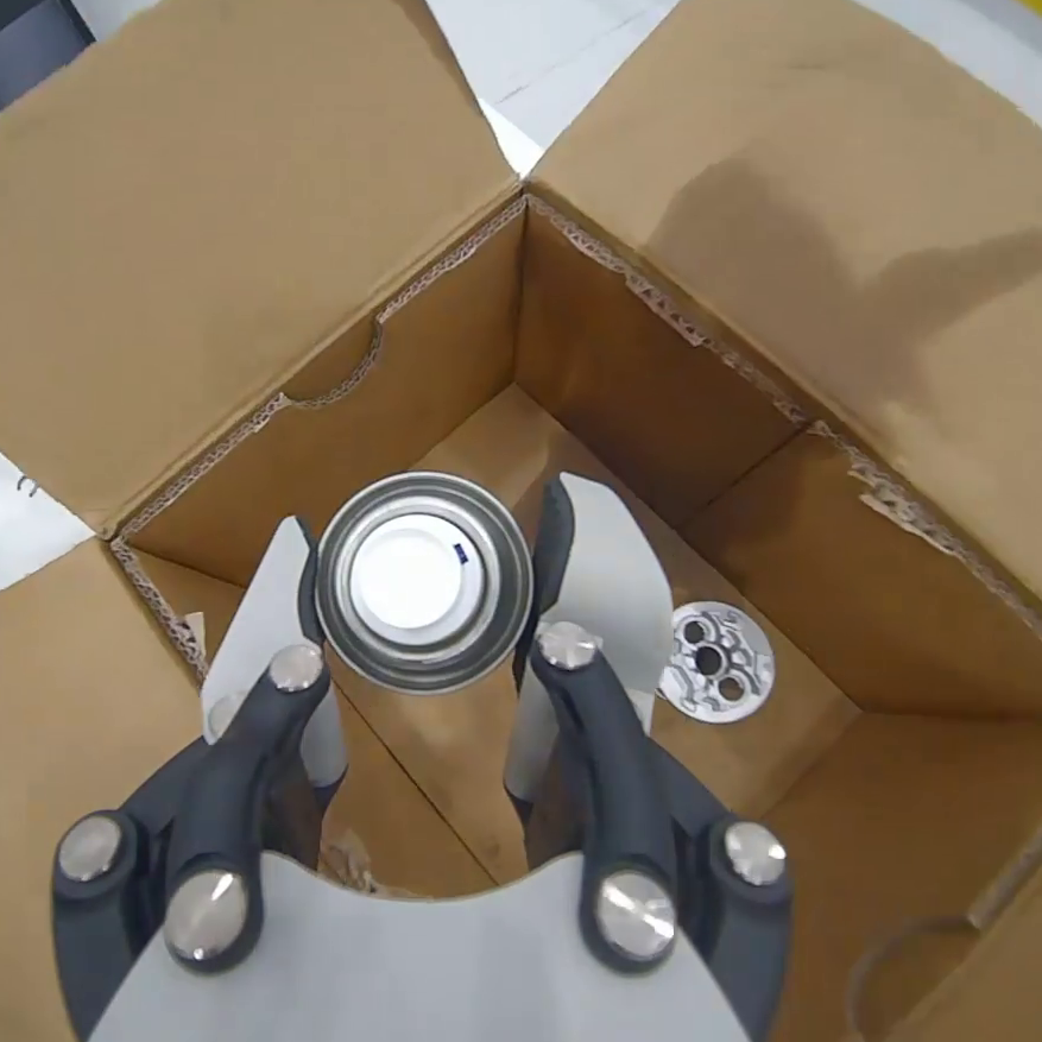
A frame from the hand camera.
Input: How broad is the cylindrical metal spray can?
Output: 39 mm
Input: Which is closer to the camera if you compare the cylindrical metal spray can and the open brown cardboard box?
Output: the cylindrical metal spray can
